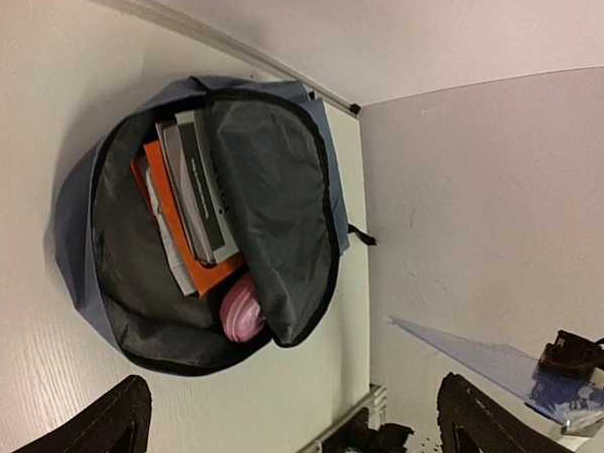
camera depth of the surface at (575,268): 565mm.
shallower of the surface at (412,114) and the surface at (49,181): The surface at (49,181).
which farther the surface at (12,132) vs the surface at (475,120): The surface at (475,120).
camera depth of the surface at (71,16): 276mm.
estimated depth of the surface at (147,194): 345mm.
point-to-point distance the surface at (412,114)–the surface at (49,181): 778mm.
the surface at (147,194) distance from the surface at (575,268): 795mm.
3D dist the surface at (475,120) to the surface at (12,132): 842mm.
